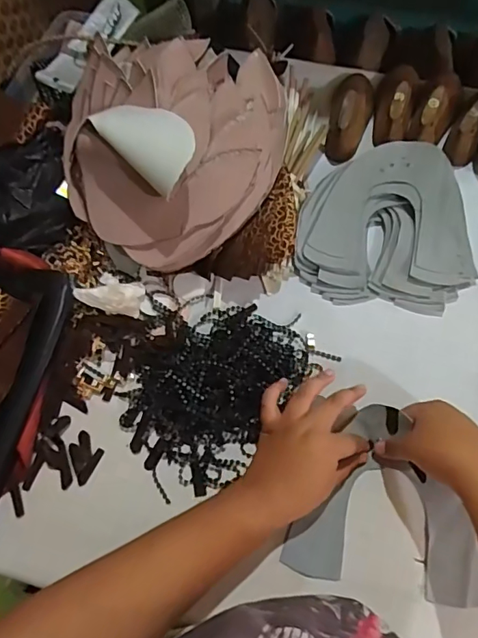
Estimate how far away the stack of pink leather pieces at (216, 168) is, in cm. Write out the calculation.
Endpoints: (174, 38), (174, 271)
Physical size ≈ 23.9 cm
Apparent size = 271 − 38 = 233 px
Focal length ≈ 490 px
Distance = focal length × physical size / apparent size = 490 × 23.9 / 233 = 50.3 cm
